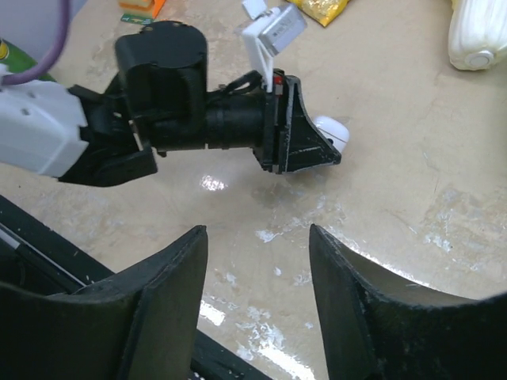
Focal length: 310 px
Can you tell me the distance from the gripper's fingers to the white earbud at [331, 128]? My estimate: 9.7 inches.
